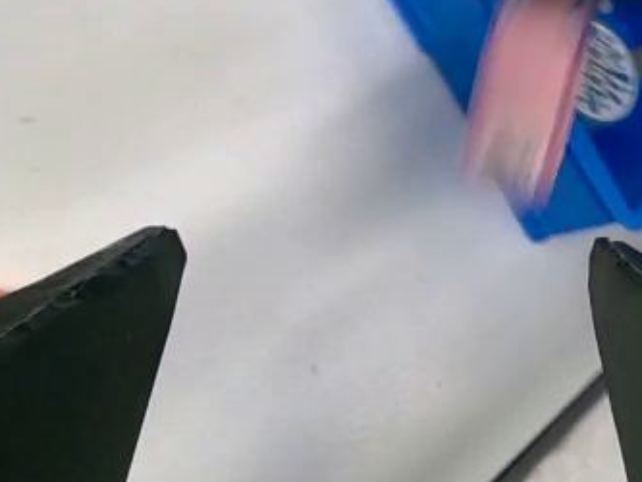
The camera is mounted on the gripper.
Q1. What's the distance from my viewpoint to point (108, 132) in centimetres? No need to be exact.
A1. 37 centimetres

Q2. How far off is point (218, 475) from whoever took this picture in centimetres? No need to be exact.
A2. 37 centimetres

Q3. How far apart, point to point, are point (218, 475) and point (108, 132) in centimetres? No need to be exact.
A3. 17 centimetres

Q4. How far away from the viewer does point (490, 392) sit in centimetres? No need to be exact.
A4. 43 centimetres

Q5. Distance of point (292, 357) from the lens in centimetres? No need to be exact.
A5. 39 centimetres

